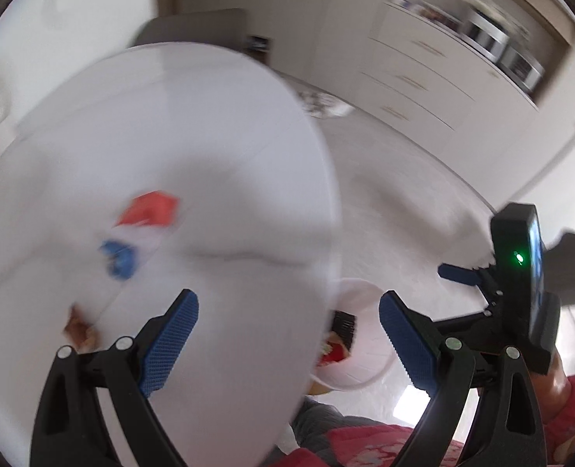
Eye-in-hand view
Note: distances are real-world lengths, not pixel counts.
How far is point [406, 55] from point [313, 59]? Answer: 0.73 metres
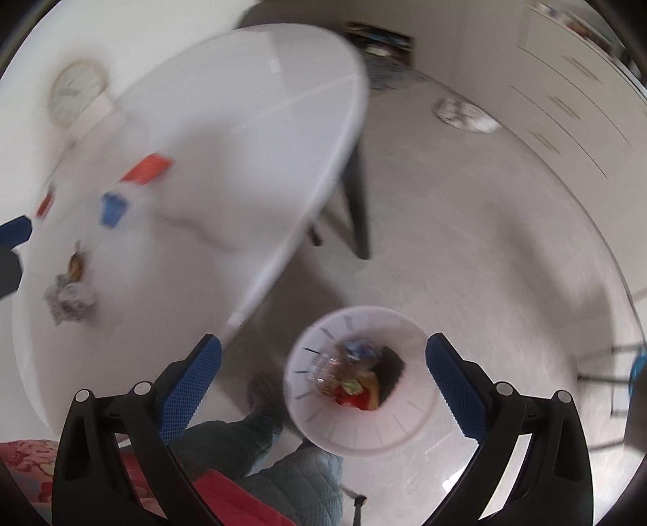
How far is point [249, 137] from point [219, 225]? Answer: 0.12 metres
